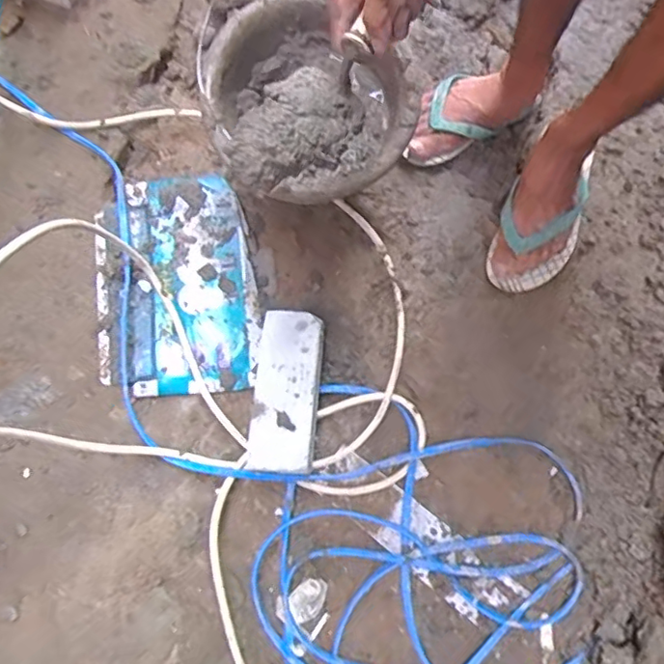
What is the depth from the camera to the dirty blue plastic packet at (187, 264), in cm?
79.3
